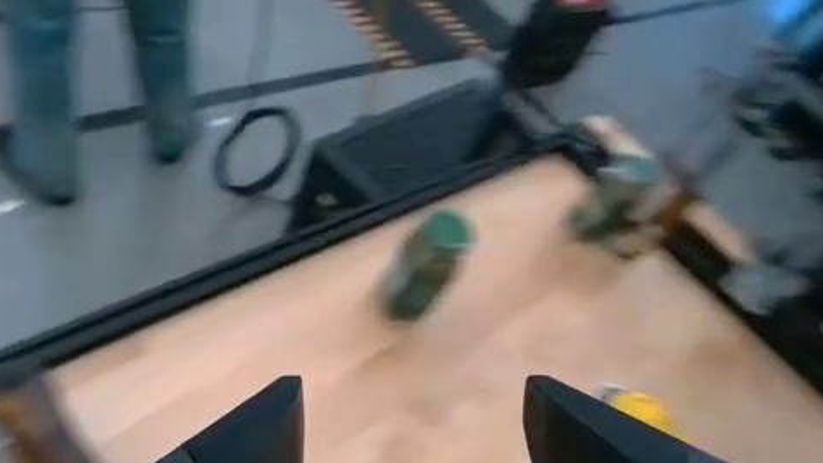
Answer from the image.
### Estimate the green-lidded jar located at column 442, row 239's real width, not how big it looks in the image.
4.8 cm

